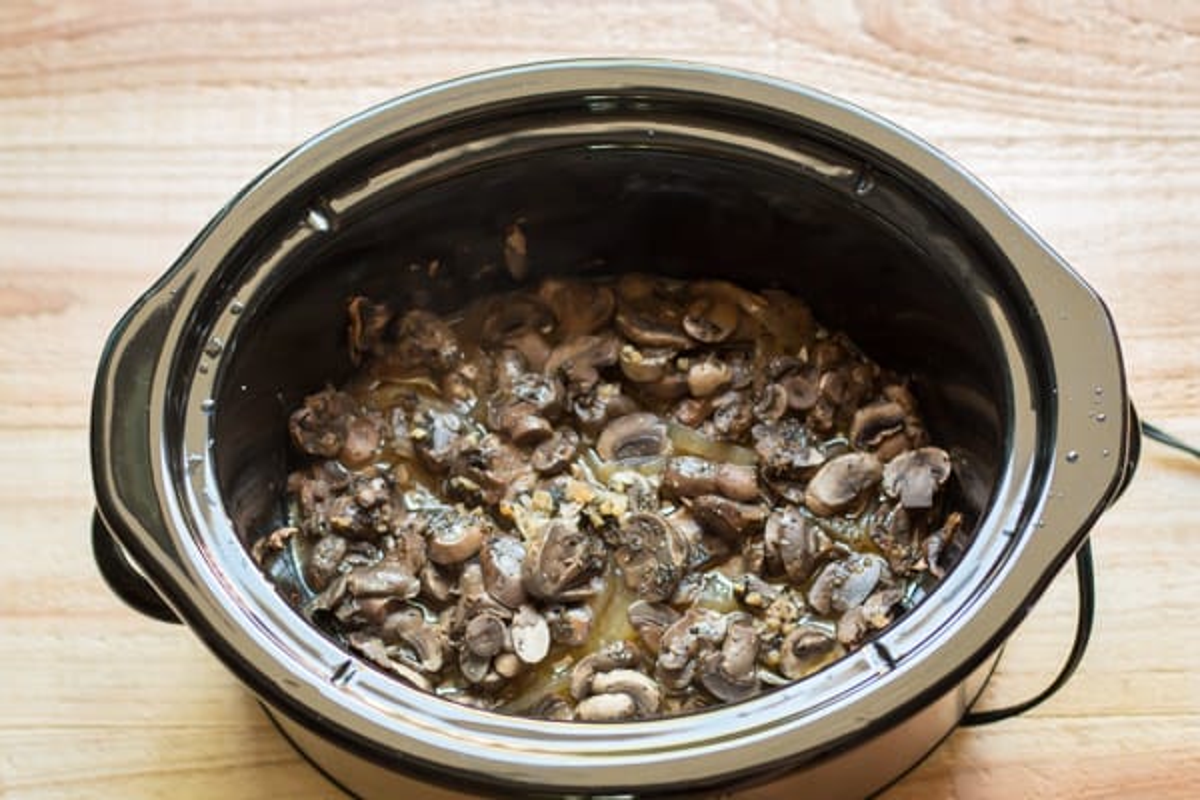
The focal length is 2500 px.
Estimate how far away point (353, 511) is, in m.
0.849
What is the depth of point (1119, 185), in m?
0.950
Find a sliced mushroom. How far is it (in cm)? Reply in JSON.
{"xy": [709, 479], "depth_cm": 84.8}
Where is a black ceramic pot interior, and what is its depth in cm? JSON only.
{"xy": [647, 237], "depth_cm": 89.6}
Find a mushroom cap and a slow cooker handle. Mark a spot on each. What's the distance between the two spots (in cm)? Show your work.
Mushroom cap: at (651, 555), depth: about 83.1 cm
Slow cooker handle: at (127, 575), depth: about 80.2 cm
Difference across the image: about 16.9 cm
Depth difference = 83.1 - 80.2 = 2.9 cm
Total distance = sqrt(difference across the image^2 + depth difference^2) = sqrt(16.9^2 + 2.9^2) = 17.1 cm
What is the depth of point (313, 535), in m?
0.854
